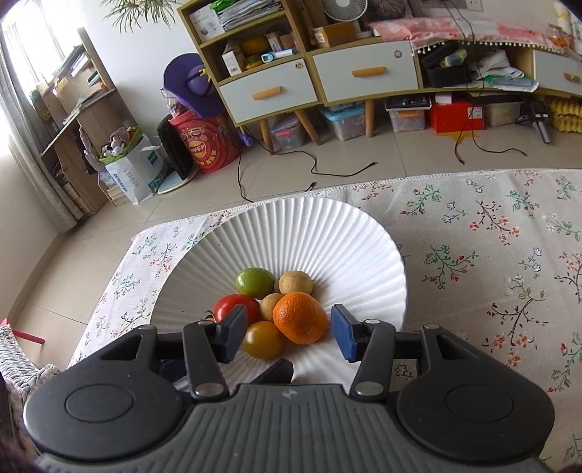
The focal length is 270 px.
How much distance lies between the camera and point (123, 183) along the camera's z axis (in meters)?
1.341

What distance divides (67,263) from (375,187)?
1.917m

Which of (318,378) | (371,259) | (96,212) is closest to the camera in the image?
(318,378)

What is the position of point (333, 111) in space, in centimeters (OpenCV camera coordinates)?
(18.3, -56.2, 101.1)

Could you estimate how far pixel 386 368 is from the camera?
6.3 centimetres

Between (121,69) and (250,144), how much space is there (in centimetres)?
99.9

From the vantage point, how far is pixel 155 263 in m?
0.350

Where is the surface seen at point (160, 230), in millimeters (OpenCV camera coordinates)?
(-208, -27, 405)

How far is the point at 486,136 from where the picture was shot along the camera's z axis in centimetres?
79.2

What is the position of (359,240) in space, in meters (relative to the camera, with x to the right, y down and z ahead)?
(0.055, -0.005, 0.204)

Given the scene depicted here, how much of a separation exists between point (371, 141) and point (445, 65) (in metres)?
0.450

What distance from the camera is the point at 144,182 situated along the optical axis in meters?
1.371

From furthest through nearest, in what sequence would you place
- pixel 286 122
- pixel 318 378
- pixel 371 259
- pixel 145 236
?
pixel 286 122
pixel 145 236
pixel 371 259
pixel 318 378

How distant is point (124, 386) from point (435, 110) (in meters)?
1.139

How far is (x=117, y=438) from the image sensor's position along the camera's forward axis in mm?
33

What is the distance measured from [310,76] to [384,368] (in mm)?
1036

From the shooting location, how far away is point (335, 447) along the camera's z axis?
0.038 metres

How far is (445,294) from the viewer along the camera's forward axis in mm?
185

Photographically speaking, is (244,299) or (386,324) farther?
(244,299)

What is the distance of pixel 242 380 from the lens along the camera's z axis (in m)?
0.177

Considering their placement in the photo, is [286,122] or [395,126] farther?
[286,122]

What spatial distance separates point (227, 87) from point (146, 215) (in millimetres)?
783

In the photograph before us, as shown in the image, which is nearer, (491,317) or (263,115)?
(491,317)
